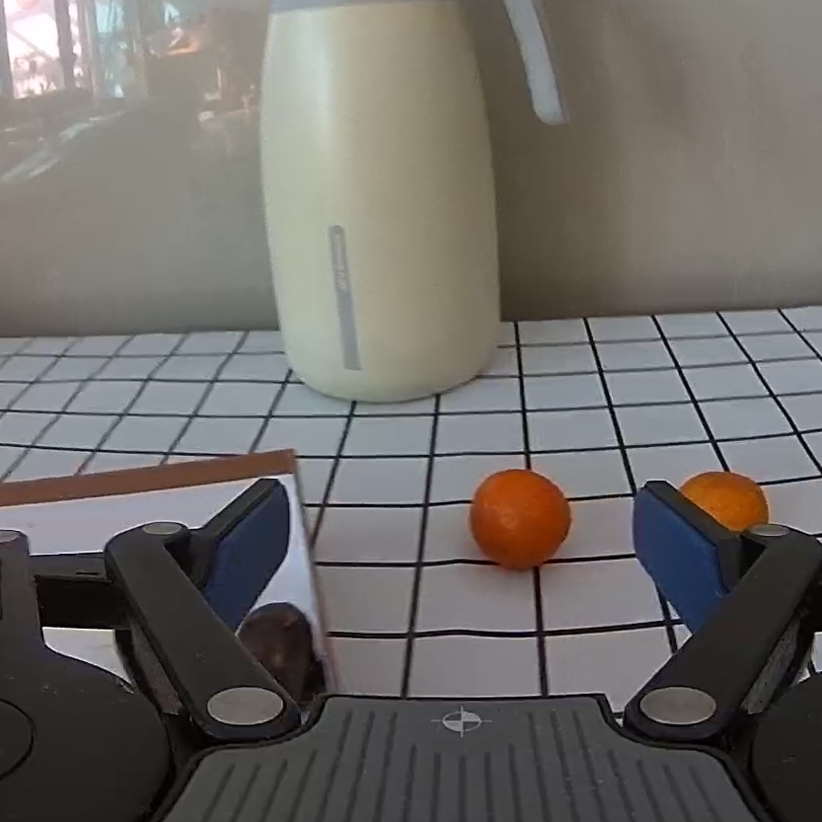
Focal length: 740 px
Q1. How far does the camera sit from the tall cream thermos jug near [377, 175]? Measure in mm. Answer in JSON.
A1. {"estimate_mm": 370}

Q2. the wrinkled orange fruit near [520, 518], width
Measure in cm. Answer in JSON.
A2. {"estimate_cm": 3.9}

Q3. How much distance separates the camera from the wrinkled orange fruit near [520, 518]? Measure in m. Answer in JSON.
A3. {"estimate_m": 0.274}

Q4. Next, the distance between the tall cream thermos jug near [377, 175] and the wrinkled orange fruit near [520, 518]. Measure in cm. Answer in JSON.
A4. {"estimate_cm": 18.8}

